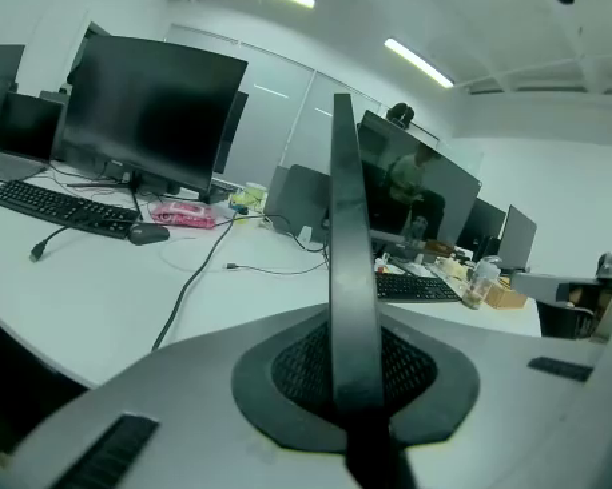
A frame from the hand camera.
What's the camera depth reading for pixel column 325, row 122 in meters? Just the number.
2.47

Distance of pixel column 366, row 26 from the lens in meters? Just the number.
1.79

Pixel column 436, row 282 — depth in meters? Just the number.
0.65

